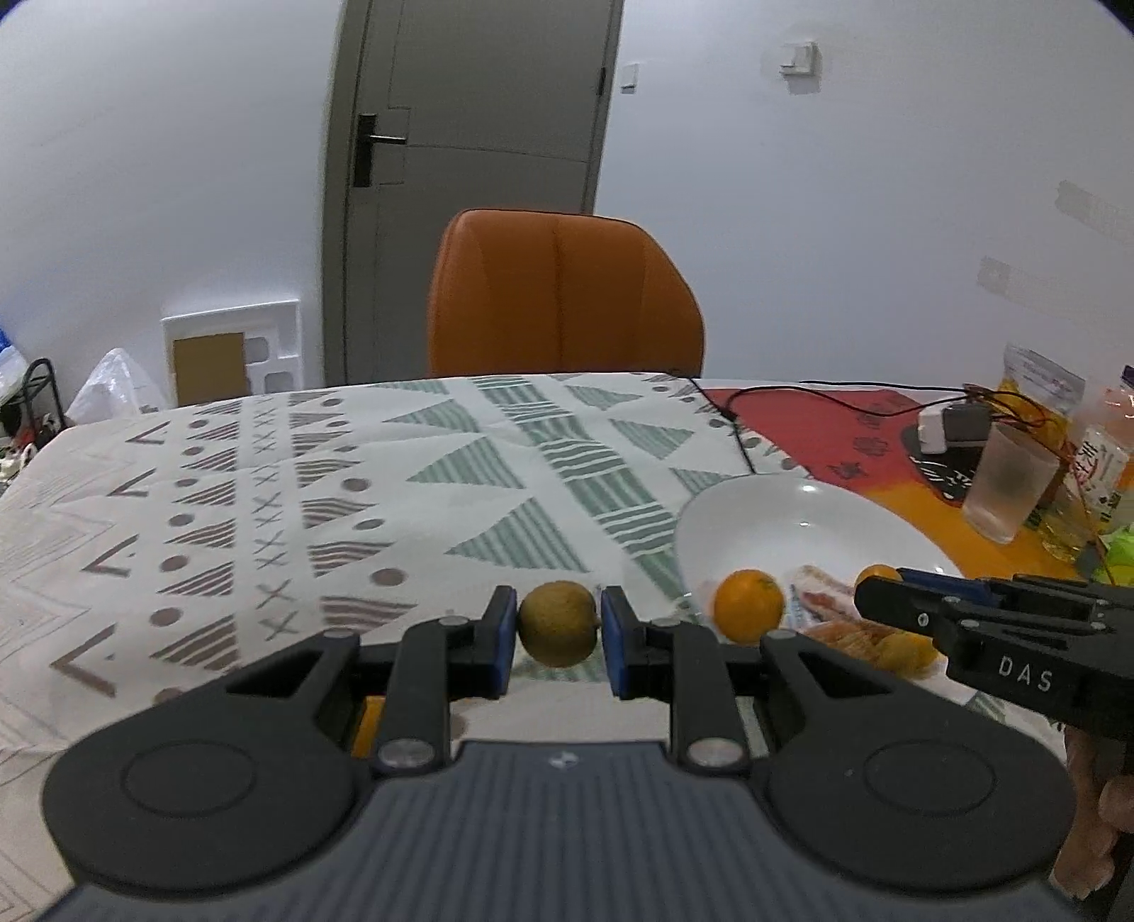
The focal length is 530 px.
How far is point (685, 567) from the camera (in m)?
0.254
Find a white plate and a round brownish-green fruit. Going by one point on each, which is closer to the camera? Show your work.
White plate: at (793, 511), depth ≈ 33.4 cm
Round brownish-green fruit: at (557, 623), depth ≈ 13.0 cm
Depths: 13.0 < 33.4
Closer: round brownish-green fruit
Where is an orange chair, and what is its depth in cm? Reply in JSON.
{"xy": [563, 298], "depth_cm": 80.5}
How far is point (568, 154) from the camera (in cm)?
151.4
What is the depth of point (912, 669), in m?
0.226
